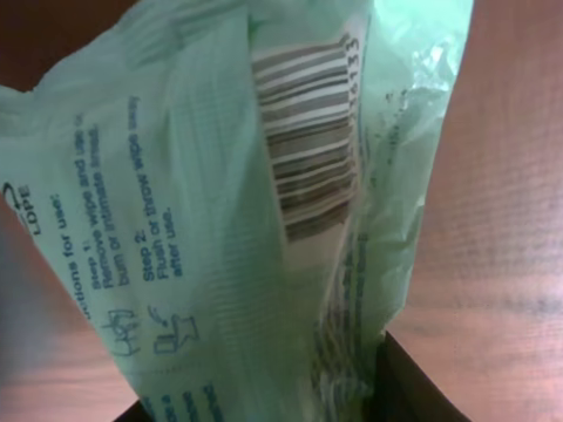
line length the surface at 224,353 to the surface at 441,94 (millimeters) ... 80
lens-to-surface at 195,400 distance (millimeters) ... 65
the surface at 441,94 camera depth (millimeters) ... 95
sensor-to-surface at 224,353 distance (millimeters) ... 69
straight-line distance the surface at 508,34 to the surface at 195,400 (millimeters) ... 102
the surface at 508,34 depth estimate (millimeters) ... 86
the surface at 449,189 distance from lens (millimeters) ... 103
